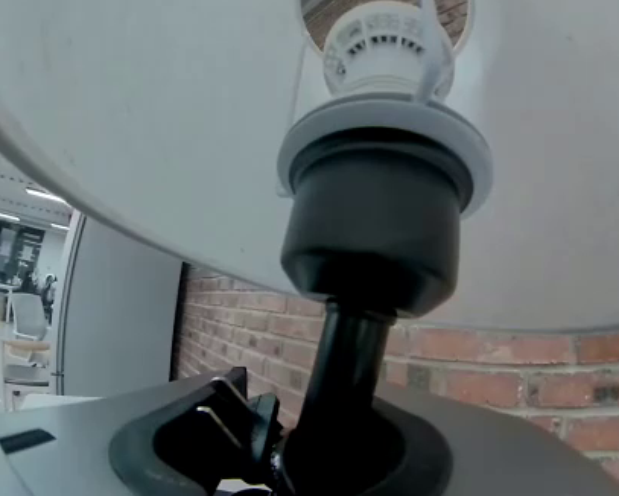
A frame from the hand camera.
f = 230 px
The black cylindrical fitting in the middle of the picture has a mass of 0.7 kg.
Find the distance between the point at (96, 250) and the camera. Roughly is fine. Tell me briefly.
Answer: Around 0.74 meters.
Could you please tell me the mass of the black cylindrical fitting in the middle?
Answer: The black cylindrical fitting has a mass of 0.7 kg.
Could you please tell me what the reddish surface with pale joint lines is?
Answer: A brick wall
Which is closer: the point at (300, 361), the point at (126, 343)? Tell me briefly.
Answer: That would be the point at (300, 361).
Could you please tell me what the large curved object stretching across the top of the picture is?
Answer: A lampshade
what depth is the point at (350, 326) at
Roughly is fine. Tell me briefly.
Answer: The point at (350, 326) sits about 0.07 meters away.
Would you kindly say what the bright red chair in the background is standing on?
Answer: The chair isn't red; it's whitish.
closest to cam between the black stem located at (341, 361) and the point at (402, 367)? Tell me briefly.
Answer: That's the black stem located at (341, 361).
